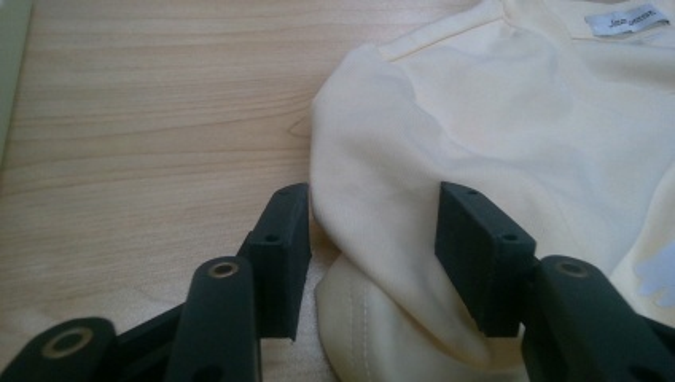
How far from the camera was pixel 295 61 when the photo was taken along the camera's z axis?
0.156 m

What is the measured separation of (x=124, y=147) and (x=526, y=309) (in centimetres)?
13.2

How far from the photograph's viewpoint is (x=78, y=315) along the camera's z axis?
96 mm

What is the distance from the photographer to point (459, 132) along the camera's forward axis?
0.138 metres

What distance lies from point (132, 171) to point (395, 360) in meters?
0.104

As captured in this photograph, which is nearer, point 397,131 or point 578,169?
point 397,131

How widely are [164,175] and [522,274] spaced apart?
112 mm

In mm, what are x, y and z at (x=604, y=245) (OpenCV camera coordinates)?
(79, 16, 101)

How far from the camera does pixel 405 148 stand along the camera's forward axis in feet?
0.324

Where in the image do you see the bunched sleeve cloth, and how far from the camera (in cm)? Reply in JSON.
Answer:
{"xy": [374, 231], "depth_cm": 9.3}

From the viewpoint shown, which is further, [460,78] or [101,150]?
[460,78]

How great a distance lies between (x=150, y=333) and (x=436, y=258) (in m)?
0.068

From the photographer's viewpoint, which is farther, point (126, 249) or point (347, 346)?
point (126, 249)

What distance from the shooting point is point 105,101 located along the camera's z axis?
130mm

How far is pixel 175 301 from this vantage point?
10.2 centimetres

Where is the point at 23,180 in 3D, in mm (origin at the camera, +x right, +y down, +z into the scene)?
(-102, -3, 111)

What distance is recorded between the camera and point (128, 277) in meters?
0.103

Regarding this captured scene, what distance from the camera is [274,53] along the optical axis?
0.156m
